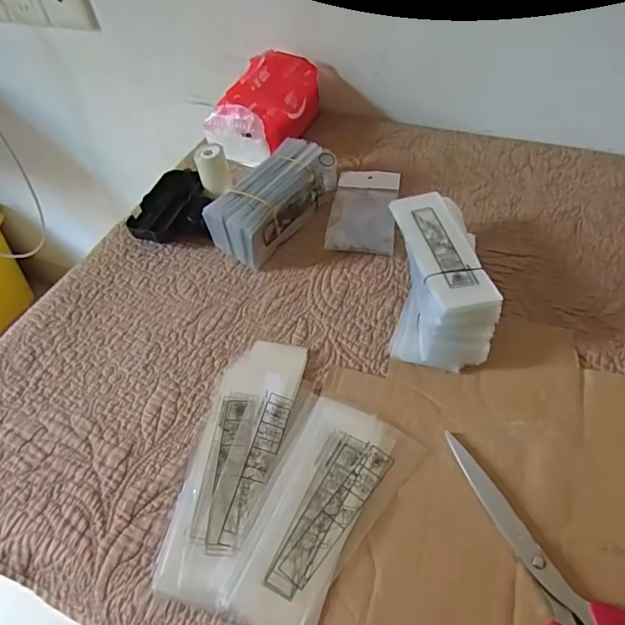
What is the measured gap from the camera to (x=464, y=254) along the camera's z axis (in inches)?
16.29

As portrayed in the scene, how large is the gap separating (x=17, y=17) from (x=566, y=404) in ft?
3.119

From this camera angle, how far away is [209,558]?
31.2cm

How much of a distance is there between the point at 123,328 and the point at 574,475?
1.289 ft

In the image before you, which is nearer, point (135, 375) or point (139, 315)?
point (135, 375)

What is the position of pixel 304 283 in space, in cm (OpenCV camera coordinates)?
(-0.8, -2.9, 47.6)

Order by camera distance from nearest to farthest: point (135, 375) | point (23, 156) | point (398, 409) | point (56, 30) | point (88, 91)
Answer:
point (398, 409) → point (135, 375) → point (56, 30) → point (88, 91) → point (23, 156)

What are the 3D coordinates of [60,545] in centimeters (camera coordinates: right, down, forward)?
(-17.4, 16.1, 33.3)

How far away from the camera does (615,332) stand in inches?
16.13

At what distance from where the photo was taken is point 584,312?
425 millimetres

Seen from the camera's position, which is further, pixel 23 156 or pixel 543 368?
pixel 23 156

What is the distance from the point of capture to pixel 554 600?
0.940 feet

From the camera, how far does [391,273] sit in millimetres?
473

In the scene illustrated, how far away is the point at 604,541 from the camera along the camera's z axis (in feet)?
1.016

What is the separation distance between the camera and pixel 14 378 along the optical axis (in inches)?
16.79

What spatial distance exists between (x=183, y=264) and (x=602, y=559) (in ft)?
1.411

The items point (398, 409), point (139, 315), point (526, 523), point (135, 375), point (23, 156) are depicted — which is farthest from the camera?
point (23, 156)

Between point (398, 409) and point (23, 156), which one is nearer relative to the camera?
point (398, 409)

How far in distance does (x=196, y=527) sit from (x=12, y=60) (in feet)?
2.987

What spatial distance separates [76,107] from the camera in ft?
2.982

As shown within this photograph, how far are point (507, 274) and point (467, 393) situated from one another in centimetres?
14.5

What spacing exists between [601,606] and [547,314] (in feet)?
0.742

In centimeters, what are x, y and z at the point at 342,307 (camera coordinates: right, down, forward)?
(2.8, -0.5, 45.2)
